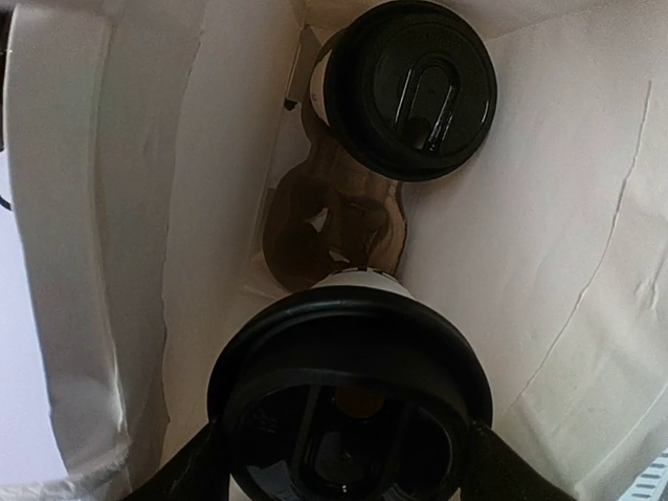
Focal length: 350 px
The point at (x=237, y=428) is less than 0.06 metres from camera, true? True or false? false
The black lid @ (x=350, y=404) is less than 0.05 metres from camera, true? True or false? false
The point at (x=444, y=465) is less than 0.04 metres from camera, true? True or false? false
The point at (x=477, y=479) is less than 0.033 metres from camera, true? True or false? false
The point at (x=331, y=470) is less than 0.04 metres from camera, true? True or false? false
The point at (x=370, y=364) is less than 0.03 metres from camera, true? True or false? false
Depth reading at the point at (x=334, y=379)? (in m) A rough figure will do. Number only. 0.08
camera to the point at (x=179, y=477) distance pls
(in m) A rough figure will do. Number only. 0.06
